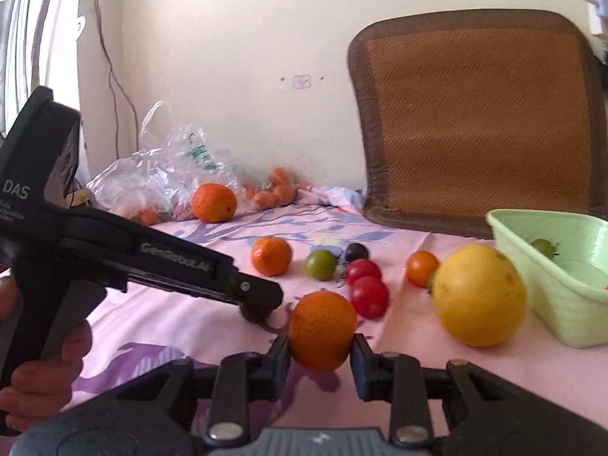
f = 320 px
How wide is the orange at (322, 328), so I know how far to open the claw? (Unit: inches) Answer in a sentence. Answer: The width across the orange at (322, 328) works out to 1.0 inches.
depth check: the light green basket vs the red tomato at (369, 295), which is farther
Answer in a sentence. Answer: Of the light green basket and the red tomato at (369, 295), the more remote from the camera is the red tomato.
As seen in the photo, which lies farther from the camera: the yellow fruit at (479, 295) or the orange at (322, 328)? Answer in a sentence. Answer: Of the yellow fruit at (479, 295) and the orange at (322, 328), the more distant from the viewpoint is the yellow fruit.
Please estimate how far the yellow fruit at (479, 295) lies from the orange at (322, 328). (Unit: inches) Answer in a sentence. Answer: As the crow flies, the yellow fruit at (479, 295) to the orange at (322, 328) is 3.8 inches.
